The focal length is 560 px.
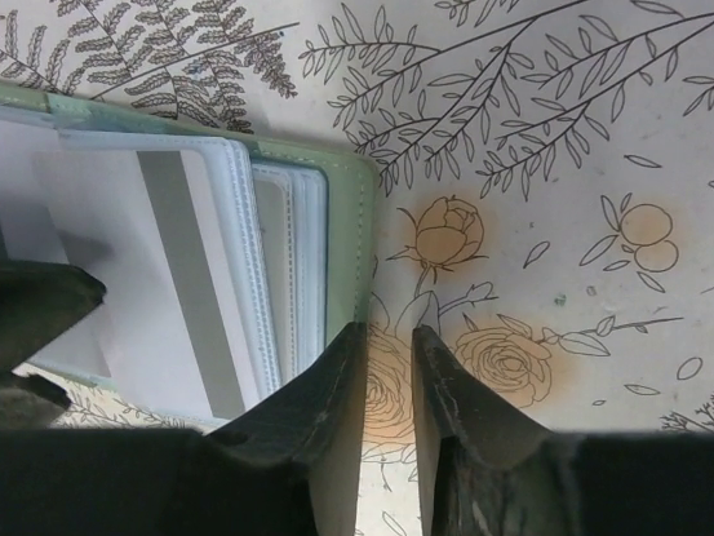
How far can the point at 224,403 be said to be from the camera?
0.17 meters

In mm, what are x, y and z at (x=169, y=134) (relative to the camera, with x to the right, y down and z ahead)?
(-49, -35, 151)

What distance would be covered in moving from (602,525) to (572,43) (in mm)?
102

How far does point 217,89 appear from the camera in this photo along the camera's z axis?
0.14 meters

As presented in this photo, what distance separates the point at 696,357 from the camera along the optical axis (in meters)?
0.12

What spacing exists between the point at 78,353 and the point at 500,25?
173 mm

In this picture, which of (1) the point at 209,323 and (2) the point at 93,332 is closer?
(1) the point at 209,323

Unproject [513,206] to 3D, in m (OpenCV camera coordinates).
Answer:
(0.036, -0.014, 0.126)

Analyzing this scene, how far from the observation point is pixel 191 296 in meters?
0.16

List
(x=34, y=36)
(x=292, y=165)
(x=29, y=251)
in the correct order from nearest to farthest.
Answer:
1. (x=292, y=165)
2. (x=34, y=36)
3. (x=29, y=251)

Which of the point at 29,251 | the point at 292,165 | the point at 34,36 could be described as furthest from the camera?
the point at 29,251

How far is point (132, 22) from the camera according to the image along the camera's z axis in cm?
14.5

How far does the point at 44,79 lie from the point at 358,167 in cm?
9.8

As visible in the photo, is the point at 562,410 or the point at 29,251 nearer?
the point at 562,410

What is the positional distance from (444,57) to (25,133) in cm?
12.5

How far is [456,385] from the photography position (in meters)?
0.10

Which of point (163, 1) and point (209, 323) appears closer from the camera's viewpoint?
point (163, 1)

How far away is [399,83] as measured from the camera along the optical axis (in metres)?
0.12

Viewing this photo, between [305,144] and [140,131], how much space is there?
48 millimetres

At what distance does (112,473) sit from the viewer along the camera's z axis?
3.3 cm

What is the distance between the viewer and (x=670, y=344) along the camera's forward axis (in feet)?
0.41

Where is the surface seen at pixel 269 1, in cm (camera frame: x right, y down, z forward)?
(-2.0, -6.1, 12.8)

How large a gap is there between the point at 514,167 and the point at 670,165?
0.03m
